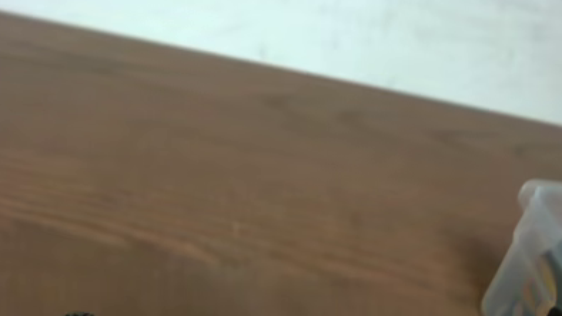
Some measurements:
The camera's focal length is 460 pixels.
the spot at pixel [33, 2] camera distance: 0.601 m
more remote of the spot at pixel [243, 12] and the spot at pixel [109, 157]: the spot at pixel [243, 12]
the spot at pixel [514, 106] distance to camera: 0.602 m
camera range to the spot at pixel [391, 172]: 0.446 m
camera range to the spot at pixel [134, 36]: 0.612 m
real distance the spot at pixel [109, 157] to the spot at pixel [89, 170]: 0.023 m
